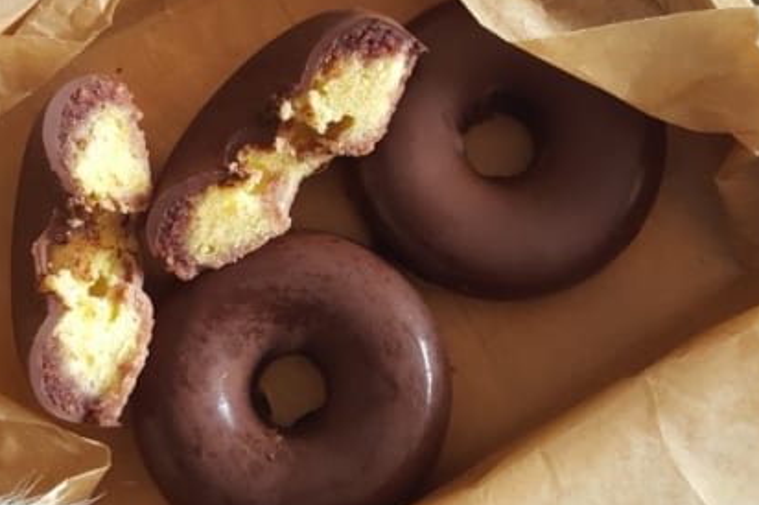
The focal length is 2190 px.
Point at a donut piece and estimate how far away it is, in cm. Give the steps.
Pixel: (81, 253)
Opposite edges: (78, 419), (85, 76)
Apparent size = sqrt((85 - 78)**2 + (419 - 76)**2) = 343 px
True size ~ 7.4 cm
Depth = focal length * true size / apparent size = 2190 * 7.4 / 343 = 47.2 cm
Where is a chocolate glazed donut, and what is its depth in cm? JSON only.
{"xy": [325, 443], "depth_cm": 47.7}
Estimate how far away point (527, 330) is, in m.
0.50
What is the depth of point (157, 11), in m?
0.51
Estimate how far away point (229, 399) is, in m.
0.48
